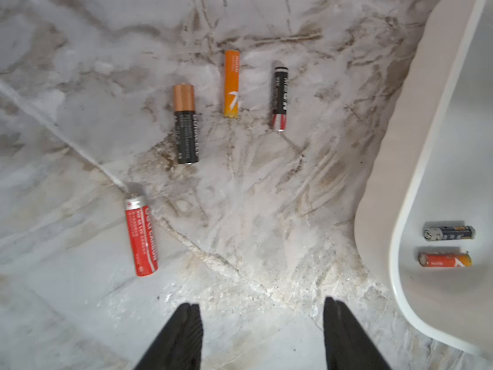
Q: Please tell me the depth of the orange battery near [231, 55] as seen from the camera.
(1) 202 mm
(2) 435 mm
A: (1) 202 mm
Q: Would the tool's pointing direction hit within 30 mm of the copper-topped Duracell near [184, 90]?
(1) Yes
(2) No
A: (2) No
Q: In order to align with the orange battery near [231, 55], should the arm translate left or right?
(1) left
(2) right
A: (1) left
